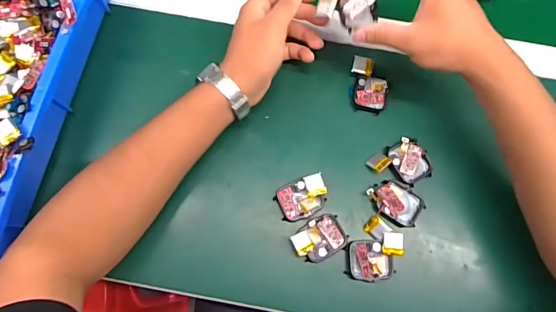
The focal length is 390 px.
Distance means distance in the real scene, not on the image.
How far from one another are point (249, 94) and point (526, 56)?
35.3cm

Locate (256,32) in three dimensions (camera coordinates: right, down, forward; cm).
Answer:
(-2.0, -11.3, 35.6)

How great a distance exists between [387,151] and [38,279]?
336mm

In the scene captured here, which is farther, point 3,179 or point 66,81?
point 66,81

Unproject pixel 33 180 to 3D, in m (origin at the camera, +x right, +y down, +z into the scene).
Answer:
(-0.235, 0.023, 0.375)

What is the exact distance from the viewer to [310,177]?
0.39 m

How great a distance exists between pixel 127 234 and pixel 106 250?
0.070 feet

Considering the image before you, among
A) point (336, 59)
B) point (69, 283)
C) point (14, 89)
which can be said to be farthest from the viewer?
point (336, 59)

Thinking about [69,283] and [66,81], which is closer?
[69,283]

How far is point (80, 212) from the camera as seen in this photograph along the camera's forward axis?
333 mm

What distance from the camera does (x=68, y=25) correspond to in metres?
0.37

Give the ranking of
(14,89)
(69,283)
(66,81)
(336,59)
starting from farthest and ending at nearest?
(336,59) > (66,81) > (14,89) > (69,283)

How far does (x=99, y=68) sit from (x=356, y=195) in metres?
0.32

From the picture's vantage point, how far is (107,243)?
1.129ft

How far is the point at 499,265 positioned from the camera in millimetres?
416

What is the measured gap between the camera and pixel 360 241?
0.39 metres

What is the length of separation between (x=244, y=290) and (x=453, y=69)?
11.46 inches

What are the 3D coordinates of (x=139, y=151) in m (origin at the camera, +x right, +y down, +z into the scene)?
(-0.122, -0.004, 0.343)

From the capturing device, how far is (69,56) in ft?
1.25

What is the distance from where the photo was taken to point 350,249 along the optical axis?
382 millimetres

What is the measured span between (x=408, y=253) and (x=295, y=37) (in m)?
0.25

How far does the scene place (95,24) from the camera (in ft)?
1.40

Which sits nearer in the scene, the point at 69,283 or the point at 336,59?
the point at 69,283
